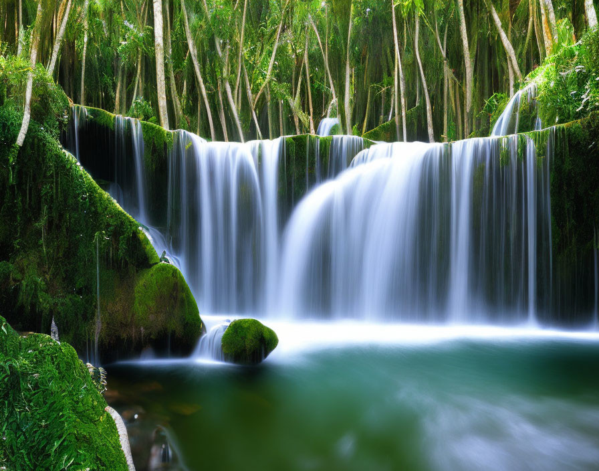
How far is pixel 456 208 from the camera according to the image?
757cm

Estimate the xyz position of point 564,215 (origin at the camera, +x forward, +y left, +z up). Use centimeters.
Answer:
(687, -444, 34)

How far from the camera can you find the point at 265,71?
16.3 metres

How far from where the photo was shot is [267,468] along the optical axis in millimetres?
3043

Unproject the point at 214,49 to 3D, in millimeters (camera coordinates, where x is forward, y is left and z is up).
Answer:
(14344, 2982, 6490)

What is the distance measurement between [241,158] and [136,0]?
8615mm

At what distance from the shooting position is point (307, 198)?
29.0 ft

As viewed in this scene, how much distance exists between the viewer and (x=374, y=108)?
17.9 m

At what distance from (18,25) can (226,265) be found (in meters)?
7.65

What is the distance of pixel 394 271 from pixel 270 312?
8.33 feet

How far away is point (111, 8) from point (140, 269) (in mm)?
12115

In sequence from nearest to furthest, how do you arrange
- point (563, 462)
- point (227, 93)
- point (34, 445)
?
point (34, 445) → point (563, 462) → point (227, 93)

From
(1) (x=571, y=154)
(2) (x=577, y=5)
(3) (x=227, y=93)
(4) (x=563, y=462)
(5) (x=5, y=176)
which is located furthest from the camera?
(3) (x=227, y=93)

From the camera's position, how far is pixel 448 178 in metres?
7.65

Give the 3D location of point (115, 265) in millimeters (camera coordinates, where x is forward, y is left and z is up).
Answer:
(5133, 2305, -381)

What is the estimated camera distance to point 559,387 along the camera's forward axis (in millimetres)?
4590

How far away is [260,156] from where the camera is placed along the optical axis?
356 inches

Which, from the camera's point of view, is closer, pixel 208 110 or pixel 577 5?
pixel 577 5

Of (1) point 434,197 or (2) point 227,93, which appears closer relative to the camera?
(1) point 434,197

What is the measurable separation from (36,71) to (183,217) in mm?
3816

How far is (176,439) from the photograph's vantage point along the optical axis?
334cm

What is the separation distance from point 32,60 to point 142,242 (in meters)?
3.67

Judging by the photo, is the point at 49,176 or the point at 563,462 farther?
the point at 49,176
